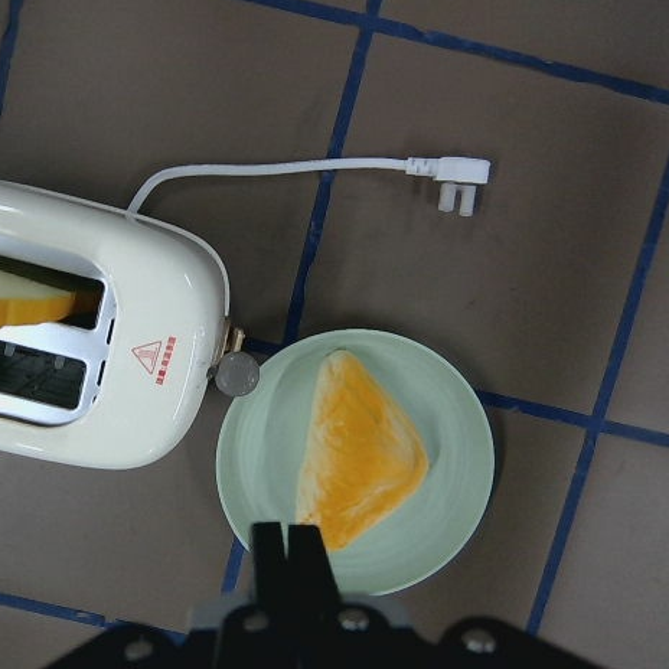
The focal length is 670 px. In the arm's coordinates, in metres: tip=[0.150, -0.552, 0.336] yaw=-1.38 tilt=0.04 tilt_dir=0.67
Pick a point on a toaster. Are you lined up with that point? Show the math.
Toaster: pixel (97, 388)
Going straight down, the gripper lands at: (260, 378)
Gap right in the picture ≈ -0.085 m
Gap up in the picture ≈ 0.016 m
Picture right, in the arm's axes = (cos(yaw), sin(yaw)) = (cos(-1.38), sin(-1.38)) = (0.190, -0.982)
Picture up, in the arm's axes = (-sin(yaw), cos(yaw)) = (0.982, 0.190)
Move = gap right * picture right + gap up * picture up = -0.085 * (0.190, -0.982) + 0.016 * (0.982, 0.190) = (0.000, 0.087) m
New position = tip + move = (0.150, -0.552) + (0.000, 0.087) = (0.150, -0.465) m
Distance to move = sqrt(0.000^2 + 0.087^2) = 0.087 m
Lined up (within 0.02 m)? 0.087 >= 0.02, so no
